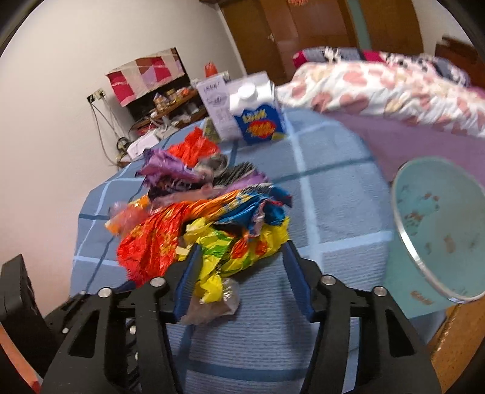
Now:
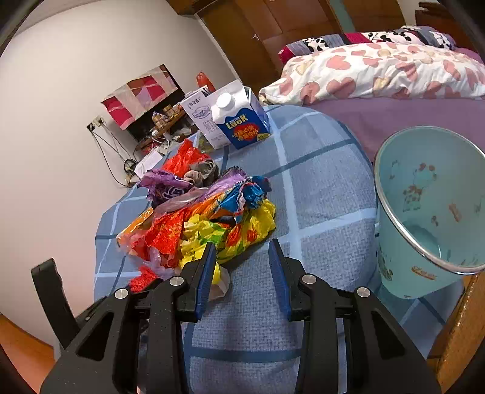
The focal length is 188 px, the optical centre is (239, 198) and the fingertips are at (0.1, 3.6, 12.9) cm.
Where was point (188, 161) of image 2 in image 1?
[198, 152]
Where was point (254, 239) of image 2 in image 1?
[264, 252]
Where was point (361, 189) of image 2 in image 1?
[382, 211]
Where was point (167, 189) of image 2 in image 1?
[172, 180]
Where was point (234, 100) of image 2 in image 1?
[257, 93]
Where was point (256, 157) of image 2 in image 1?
[270, 157]
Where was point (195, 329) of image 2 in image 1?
[193, 341]
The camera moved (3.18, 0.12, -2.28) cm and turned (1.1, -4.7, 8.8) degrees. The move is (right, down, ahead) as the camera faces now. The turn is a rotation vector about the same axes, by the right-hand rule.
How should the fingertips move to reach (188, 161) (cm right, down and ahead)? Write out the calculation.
In image 1: (198, 152)
Lens distortion: small
Without the rotation = (198, 152) rotated by (-1.1, 4.7, -8.8) degrees = (208, 162)
Disparity in x = 208 - 188 = 20 px
Pixels from centre = 208 - 239 = -31 px
Depth = (focal length * move right - pixels from centre * move ahead) / disparity = (188 * 3.18 - (-31) * (-2.28)) / 20 = (597.84 - 70.68) / 20 = 527.16 / 20 = 26.4 cm
Right of the camera ~ -7.5 cm
Down from the camera ~ -5.4 cm
From the fingertips = (right, down, depth) - fingertips = (-7.5, -5.4, 26.4) - (0.1, 3.6, 12.9) = (-7.6, -9.0, 13.5) cm
Between the fingers? no
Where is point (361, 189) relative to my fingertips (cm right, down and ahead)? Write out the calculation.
In image 1: (382, 211)
Lens distortion: too large to triangulate
Depth ~ 15.4 cm
Right of the camera ~ 11.8 cm
Down from the camera ~ -0.9 cm
From the fingertips = (right, down, depth) - fingertips = (11.8, -0.9, 15.4) - (0.1, 3.6, 12.9) = (11.7, -4.5, 2.5) cm
Between the fingers? no
